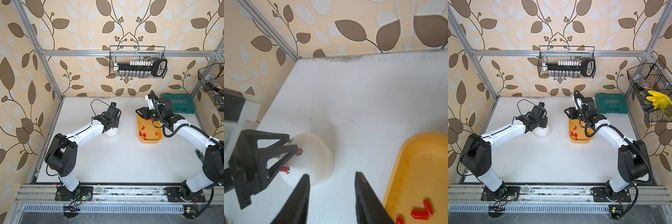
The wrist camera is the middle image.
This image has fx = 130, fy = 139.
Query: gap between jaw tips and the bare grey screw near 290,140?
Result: 214 millimeters
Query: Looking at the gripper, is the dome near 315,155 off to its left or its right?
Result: Left
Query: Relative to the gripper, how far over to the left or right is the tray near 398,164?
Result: 117 millimeters right
